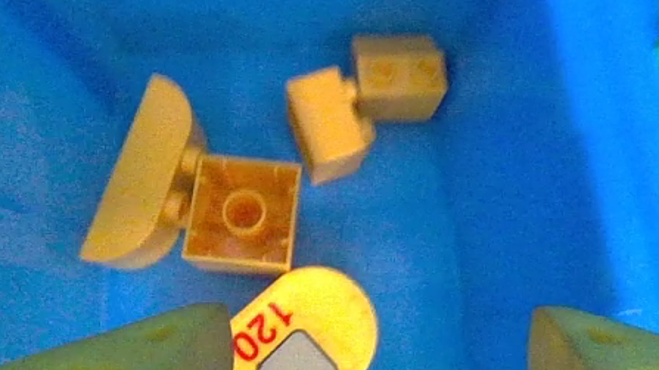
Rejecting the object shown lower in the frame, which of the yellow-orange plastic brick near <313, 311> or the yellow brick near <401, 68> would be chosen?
The yellow brick.

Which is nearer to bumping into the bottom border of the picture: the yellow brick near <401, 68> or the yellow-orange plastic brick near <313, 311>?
The yellow-orange plastic brick.

